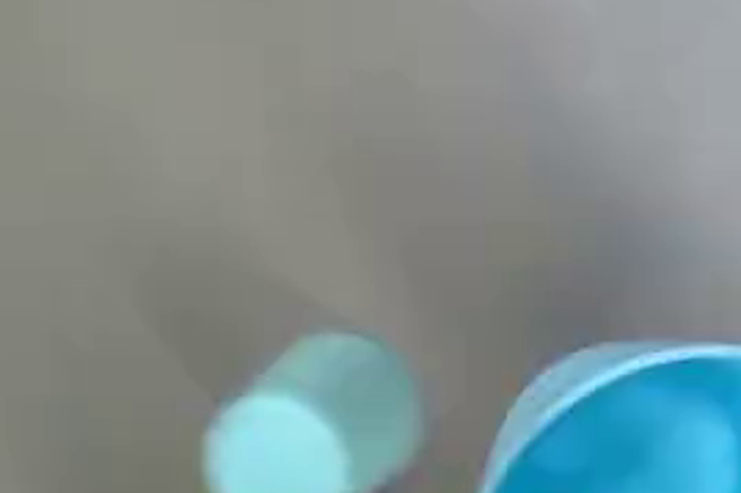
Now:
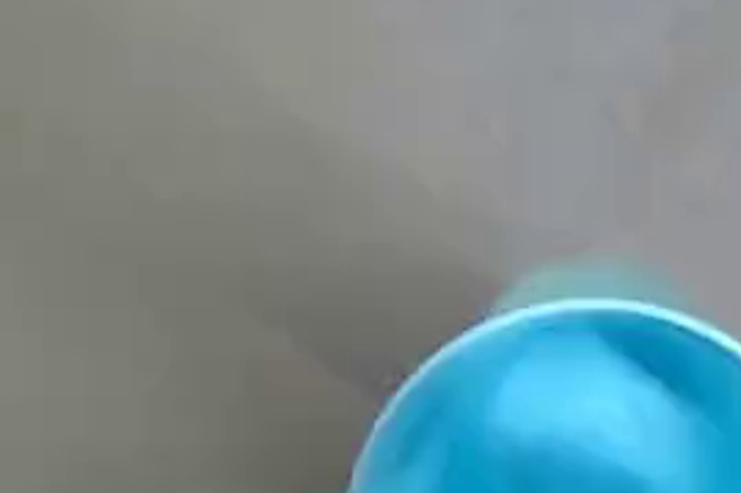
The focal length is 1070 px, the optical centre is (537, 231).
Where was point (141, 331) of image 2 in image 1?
[82, 323]
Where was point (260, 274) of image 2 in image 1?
[159, 305]
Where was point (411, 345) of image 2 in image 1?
[241, 372]
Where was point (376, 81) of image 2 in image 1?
[251, 199]
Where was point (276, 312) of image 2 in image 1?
[164, 331]
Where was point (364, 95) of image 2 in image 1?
[242, 207]
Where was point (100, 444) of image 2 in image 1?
[46, 387]
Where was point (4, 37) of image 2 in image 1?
[35, 122]
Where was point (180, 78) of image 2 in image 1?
[134, 171]
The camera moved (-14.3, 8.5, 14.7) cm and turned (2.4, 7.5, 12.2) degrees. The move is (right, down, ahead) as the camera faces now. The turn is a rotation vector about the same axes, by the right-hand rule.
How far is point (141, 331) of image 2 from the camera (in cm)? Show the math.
Match in image 1: (82, 323)
Lens distortion: small
Without the rotation = (82, 323) rotated by (-2.4, -7.5, -12.2) degrees = (-59, 493)
Disparity in x = -59 - 141 = -200 px
Pixels from centre = -59 - 537 = -596 px
Depth = (focal length · move right - pixels from centre · move ahead) / disparity = (1070 · (-14.3) - (-596) · 14.7) / (-200) = (-15301 - (-8761.2)) / (-200) = -6539.8 / (-200) = 32.7 cm
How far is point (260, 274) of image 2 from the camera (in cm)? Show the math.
Match in image 1: (159, 305)
Lens distortion: small
Without the rotation = (159, 305) rotated by (-2.4, -7.5, -12.2) degrees = (23, 454)
Disparity in x = 23 - 260 = -237 px
Pixels from centre = 23 - 537 = -514 px
Depth = (focal length · move right - pixels from centre · move ahead) / disparity = (1070 · (-14.3) - (-514) · 14.7) / (-237) = (-15301 - (-7555.8)) / (-237) = -7745.2 / (-237) = 32.7 cm
